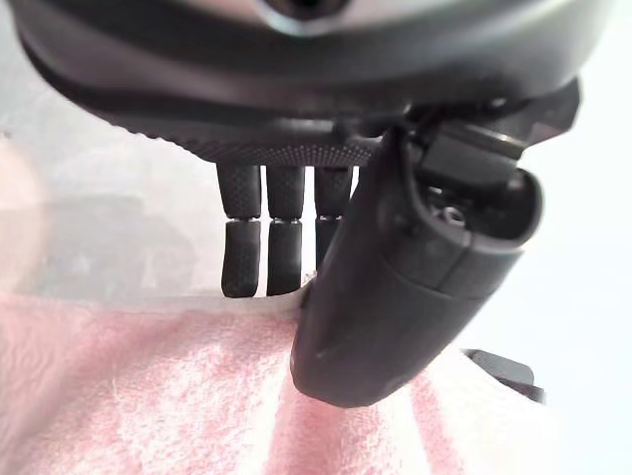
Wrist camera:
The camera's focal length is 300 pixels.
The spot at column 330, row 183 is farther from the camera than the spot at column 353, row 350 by 0.06 metres.
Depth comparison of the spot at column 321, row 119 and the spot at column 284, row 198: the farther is the spot at column 284, row 198.
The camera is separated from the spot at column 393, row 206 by 0.05 metres.
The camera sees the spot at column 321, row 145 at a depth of 0.07 metres.
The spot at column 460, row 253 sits 0.05 metres from the camera.
